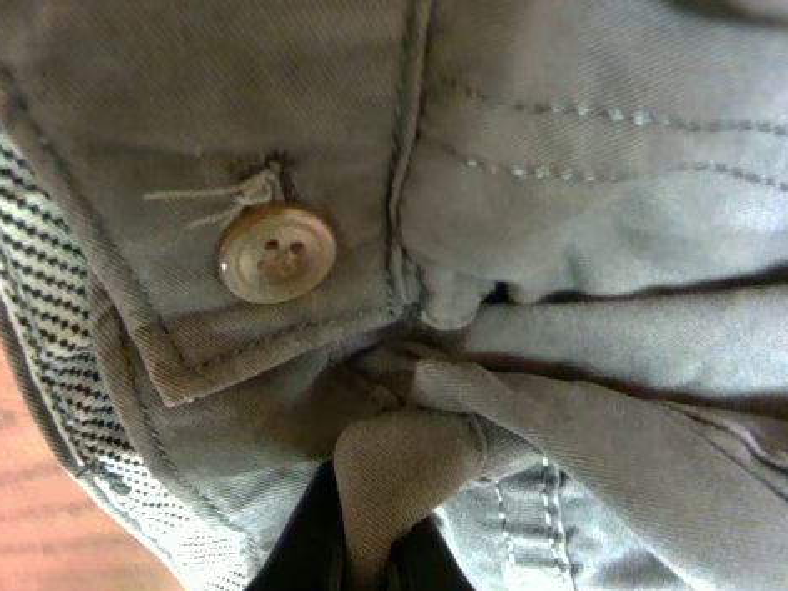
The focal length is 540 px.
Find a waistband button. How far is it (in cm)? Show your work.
Position in the image: (276, 254)
Edges: (217, 252), (336, 252)
Size in the image = 336 - 217 = 119 px
Physical size ≈ 2.1 cm
Depth = focal length * physical size / size in the image = 540 * 2.1 / 119 = 9.5 cm
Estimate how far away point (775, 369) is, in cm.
11.5
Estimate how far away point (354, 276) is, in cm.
10.5
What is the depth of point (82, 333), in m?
0.100
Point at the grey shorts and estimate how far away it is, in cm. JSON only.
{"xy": [631, 201], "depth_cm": 9.7}
